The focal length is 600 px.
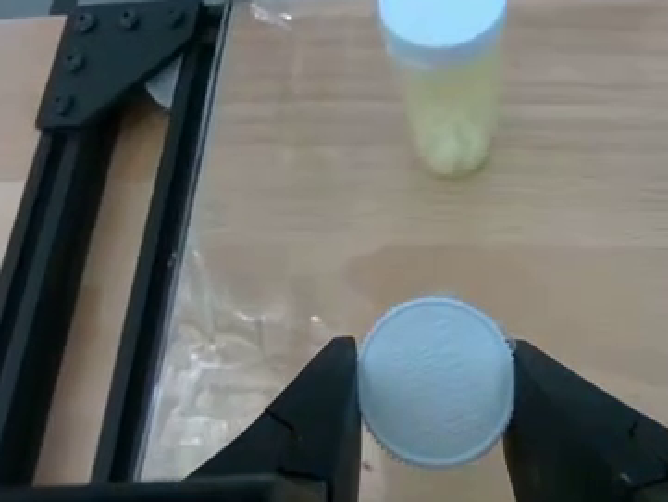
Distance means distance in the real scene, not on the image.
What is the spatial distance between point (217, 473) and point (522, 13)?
178 mm

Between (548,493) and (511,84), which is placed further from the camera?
(511,84)

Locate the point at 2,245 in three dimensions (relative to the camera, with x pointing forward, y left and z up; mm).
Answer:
(255, 135, 2)

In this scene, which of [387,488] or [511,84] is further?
[511,84]

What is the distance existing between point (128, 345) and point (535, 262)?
132mm

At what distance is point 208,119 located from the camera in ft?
0.667

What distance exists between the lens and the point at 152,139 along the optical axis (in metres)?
0.256

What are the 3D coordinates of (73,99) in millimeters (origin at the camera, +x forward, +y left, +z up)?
(247, 103, 60)

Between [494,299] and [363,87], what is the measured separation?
0.265ft

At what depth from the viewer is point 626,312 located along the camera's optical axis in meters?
0.151

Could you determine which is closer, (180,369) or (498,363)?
(498,363)

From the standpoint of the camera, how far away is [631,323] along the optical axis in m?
0.150

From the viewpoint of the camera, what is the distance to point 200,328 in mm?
177

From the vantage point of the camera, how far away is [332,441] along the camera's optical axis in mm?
72

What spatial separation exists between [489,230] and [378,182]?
0.036 metres

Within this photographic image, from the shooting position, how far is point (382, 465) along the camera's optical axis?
152 millimetres

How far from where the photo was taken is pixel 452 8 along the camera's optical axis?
12.3 cm
